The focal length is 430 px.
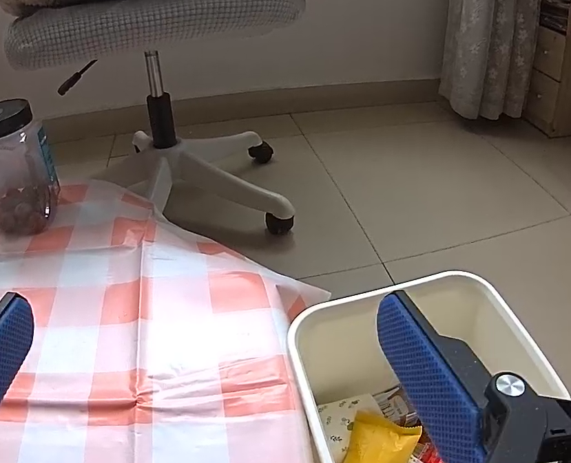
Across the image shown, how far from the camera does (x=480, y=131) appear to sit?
131.2 cm

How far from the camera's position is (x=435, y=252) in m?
0.867

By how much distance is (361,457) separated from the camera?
39.4 centimetres

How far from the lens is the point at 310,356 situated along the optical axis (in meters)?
0.418

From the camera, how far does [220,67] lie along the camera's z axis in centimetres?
128.0

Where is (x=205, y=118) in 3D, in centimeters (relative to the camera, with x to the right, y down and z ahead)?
(-26.2, -37.5, 136.0)

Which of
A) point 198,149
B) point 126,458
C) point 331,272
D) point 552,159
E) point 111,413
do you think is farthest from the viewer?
point 552,159

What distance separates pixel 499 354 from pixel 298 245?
21.14 inches

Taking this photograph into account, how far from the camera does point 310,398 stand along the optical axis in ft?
1.058

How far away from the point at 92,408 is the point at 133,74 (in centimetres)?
116.7

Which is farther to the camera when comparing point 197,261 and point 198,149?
point 198,149

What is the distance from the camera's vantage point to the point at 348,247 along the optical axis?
880 mm

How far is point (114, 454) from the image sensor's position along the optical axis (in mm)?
273

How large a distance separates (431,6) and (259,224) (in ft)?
3.420

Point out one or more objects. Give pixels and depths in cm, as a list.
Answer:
- office chair (153, 20): 48.1 cm
- bin (504, 316): 38.4 cm

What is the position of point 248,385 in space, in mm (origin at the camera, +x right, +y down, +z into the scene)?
(-26, 127, 333)

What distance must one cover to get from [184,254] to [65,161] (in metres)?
0.931

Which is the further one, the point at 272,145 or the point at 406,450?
the point at 272,145
